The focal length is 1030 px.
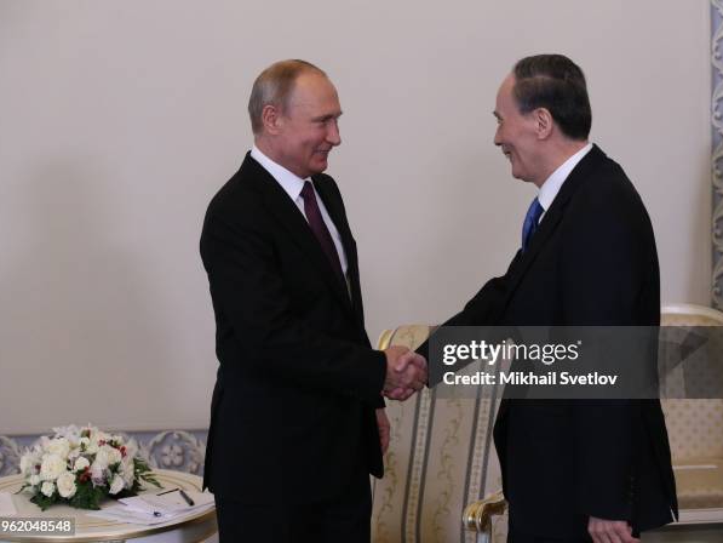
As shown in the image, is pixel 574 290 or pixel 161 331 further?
pixel 161 331

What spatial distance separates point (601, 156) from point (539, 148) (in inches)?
6.1

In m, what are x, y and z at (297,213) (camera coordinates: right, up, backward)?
(-0.17, 0.15, -2.70)

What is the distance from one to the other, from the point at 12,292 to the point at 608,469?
297 cm

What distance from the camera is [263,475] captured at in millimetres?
2610

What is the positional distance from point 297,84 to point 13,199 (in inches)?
79.5

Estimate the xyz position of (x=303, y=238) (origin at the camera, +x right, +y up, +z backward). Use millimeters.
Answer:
(-150, 86, -2668)

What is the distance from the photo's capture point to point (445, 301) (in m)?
4.57

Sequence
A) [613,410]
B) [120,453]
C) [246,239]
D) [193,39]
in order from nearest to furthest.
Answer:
[613,410], [246,239], [120,453], [193,39]

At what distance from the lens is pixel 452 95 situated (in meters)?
4.52

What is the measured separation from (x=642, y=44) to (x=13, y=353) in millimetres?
3061

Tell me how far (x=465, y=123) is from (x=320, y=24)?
76 centimetres

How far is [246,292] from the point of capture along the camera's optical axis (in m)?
2.56

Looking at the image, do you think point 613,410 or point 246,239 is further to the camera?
point 246,239

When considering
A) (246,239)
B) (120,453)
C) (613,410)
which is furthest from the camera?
(120,453)

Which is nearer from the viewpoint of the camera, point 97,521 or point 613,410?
point 613,410

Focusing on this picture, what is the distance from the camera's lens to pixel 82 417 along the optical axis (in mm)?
4438

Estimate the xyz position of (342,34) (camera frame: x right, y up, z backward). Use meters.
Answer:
(-0.08, 1.02, -4.46)

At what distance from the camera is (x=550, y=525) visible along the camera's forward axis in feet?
7.74

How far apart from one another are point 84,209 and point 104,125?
365 mm

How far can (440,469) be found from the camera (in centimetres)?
343

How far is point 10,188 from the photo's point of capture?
14.2 feet

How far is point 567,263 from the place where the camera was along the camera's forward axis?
229 cm
